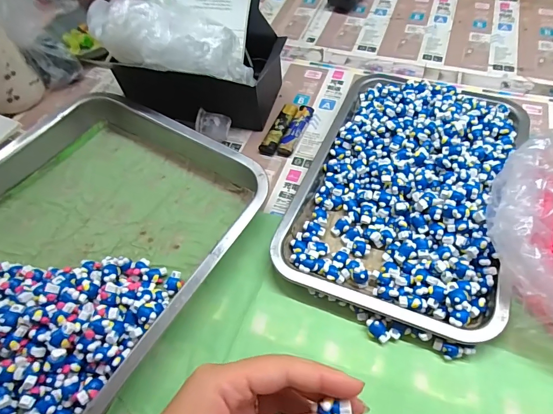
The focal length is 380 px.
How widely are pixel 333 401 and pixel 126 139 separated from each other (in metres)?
0.383

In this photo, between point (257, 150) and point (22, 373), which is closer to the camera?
point (22, 373)

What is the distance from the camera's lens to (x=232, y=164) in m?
0.399

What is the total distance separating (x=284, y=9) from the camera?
63.3 cm

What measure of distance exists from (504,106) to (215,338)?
40.9cm

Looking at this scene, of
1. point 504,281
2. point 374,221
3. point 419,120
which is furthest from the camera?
point 419,120

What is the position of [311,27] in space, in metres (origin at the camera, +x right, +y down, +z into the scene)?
(0.056, -0.288, 0.601)

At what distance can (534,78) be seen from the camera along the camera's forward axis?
481 mm

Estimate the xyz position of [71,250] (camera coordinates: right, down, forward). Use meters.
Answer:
(-0.204, 0.044, 0.393)

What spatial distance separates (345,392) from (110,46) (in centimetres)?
41.7

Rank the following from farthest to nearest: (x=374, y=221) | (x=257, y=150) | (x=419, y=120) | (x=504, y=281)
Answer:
(x=257, y=150)
(x=419, y=120)
(x=374, y=221)
(x=504, y=281)

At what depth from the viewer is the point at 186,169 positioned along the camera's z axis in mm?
441

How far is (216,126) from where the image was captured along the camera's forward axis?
453 millimetres

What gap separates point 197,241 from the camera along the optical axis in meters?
0.389

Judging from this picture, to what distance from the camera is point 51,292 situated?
1.061 feet

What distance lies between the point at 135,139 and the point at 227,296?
23.1cm

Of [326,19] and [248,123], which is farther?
[326,19]

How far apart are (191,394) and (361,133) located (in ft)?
1.042

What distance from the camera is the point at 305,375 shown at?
19.8 centimetres

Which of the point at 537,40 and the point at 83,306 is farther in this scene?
the point at 537,40

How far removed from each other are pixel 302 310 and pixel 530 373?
18.9 centimetres

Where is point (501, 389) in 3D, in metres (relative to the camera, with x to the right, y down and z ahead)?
(0.175, 0.142, 0.280)

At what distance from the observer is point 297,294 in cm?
34.4
